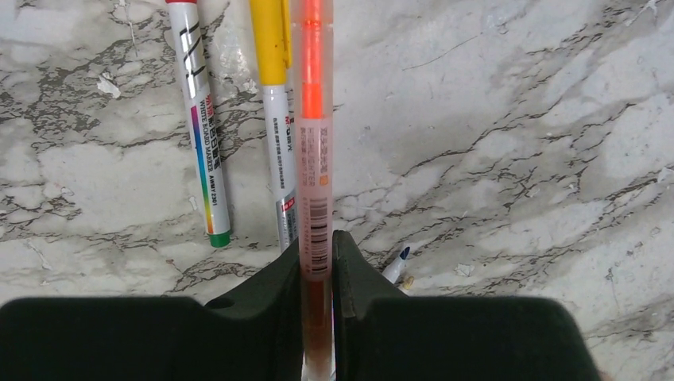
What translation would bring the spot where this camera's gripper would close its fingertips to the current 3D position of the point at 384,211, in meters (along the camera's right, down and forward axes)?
(0.029, -0.010, 0.025)

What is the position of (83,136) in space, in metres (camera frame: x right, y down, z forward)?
(-0.107, -0.024, 0.141)

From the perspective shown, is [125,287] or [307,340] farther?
[125,287]

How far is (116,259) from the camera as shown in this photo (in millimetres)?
163

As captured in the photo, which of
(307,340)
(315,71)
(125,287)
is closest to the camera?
(315,71)

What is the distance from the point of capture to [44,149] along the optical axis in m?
0.141

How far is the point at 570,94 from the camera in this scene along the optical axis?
0.542 feet

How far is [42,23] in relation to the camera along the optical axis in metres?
0.126

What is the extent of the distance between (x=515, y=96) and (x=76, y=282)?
0.228 metres

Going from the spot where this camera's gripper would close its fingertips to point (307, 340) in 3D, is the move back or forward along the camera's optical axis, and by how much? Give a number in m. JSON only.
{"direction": "back", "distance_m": 0.044}

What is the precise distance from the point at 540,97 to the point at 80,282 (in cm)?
23.8

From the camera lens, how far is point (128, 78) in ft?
0.446

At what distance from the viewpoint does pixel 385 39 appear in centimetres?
14.5

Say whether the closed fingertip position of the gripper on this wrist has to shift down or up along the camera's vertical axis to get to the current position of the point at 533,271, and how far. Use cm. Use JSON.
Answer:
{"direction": "down", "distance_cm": 2.7}

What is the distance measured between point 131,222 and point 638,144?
0.259 metres

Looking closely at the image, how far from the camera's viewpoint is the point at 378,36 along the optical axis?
0.472 feet

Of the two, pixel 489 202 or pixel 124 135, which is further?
pixel 489 202

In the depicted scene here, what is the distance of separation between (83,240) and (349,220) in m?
0.124

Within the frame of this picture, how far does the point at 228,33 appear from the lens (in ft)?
0.444

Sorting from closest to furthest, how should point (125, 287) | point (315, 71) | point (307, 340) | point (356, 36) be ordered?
point (315, 71) → point (307, 340) → point (356, 36) → point (125, 287)

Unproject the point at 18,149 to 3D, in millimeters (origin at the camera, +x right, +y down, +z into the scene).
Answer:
(-132, -18, 140)

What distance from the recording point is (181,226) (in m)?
0.162

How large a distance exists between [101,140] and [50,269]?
0.070 meters

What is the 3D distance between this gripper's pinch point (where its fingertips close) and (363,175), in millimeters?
37

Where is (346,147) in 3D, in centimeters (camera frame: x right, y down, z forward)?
(0.3, -2.2, 15.9)

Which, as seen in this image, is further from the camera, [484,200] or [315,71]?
[484,200]

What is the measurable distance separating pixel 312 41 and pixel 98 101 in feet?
0.366
